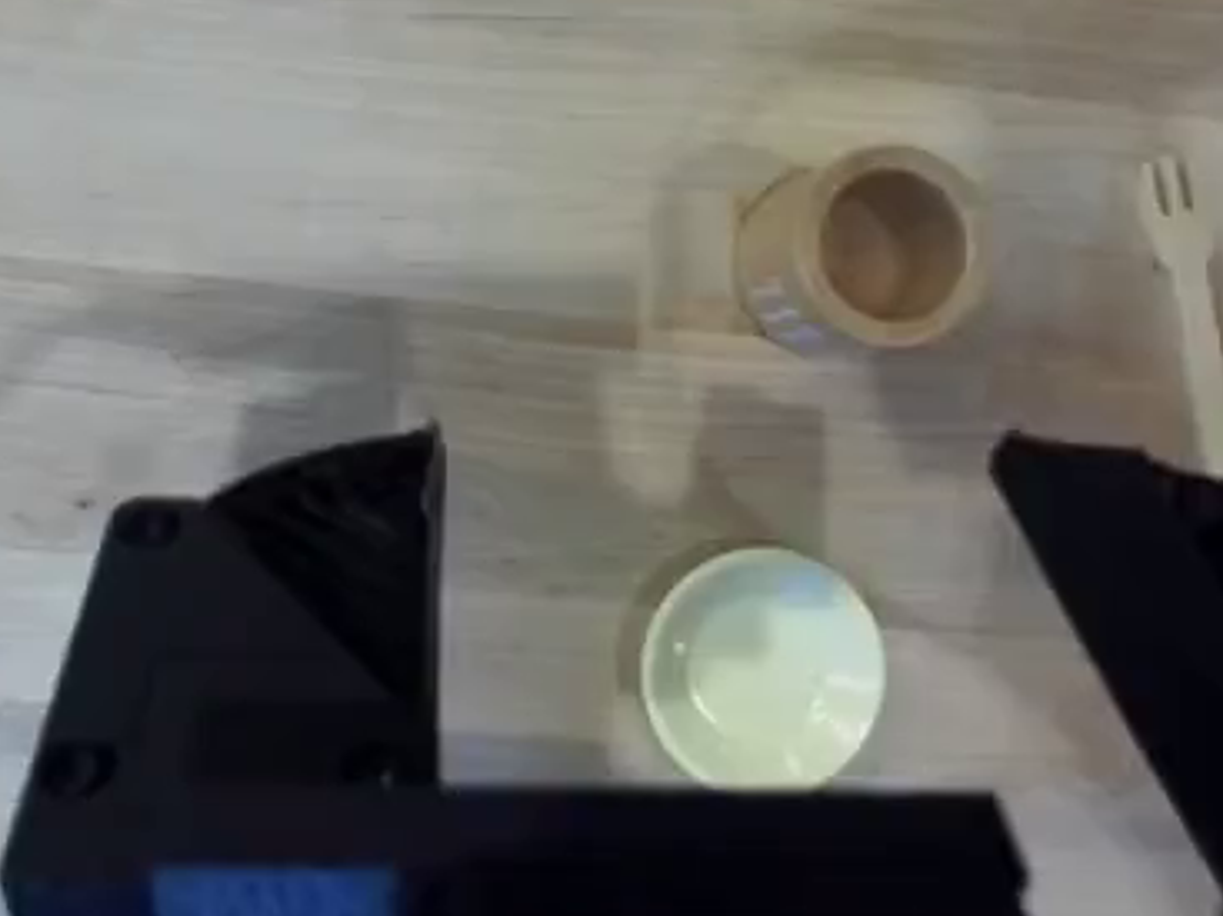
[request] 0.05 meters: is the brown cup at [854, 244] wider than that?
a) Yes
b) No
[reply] a
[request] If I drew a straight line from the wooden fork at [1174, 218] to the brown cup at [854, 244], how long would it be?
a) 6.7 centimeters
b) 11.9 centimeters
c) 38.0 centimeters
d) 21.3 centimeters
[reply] b
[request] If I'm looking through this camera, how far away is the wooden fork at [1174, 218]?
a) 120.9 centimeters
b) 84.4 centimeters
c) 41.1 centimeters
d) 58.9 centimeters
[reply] c
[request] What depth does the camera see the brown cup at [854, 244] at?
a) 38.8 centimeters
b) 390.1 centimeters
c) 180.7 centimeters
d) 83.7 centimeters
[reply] a
